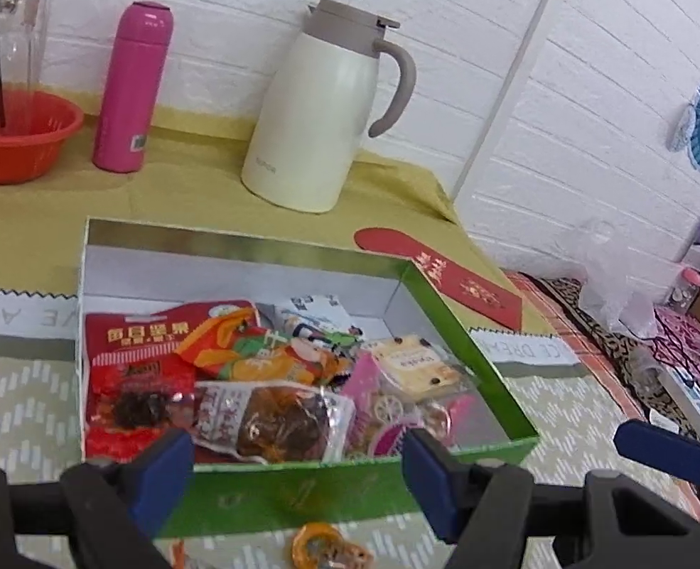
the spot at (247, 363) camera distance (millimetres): 316
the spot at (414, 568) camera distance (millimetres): 286
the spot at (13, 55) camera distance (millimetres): 419
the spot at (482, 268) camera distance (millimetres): 719
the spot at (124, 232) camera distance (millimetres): 355
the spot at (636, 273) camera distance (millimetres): 1229
